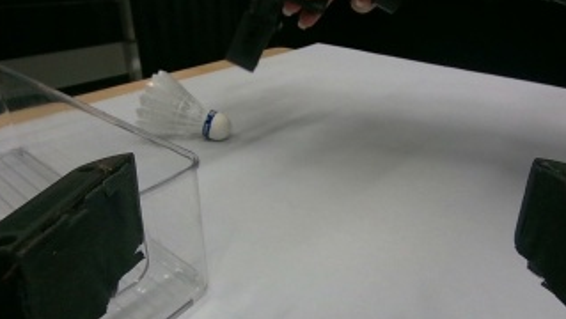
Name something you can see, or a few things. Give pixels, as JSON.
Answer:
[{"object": "clear plastic rectangular tray", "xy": [183, 201]}]

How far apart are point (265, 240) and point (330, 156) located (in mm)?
123

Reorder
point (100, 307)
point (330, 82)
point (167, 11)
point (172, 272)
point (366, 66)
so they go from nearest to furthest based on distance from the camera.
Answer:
1. point (100, 307)
2. point (172, 272)
3. point (330, 82)
4. point (366, 66)
5. point (167, 11)

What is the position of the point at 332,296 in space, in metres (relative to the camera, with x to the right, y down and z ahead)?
(0.026, 0.072, 0.200)

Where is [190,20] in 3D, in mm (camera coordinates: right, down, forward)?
(-547, -828, 2281)

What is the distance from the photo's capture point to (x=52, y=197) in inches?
2.78

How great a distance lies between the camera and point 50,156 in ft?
0.972

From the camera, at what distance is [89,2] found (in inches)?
76.47

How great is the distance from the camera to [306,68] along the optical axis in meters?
0.593

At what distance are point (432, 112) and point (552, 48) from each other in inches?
11.76

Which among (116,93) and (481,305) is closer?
(481,305)

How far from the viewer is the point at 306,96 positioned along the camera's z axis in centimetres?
47.8

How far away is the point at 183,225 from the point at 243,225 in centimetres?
8.2

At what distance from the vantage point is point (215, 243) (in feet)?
0.770

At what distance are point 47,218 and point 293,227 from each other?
0.195 metres

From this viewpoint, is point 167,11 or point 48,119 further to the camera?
point 167,11

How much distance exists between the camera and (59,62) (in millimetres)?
1802

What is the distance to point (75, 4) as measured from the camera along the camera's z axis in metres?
1.905
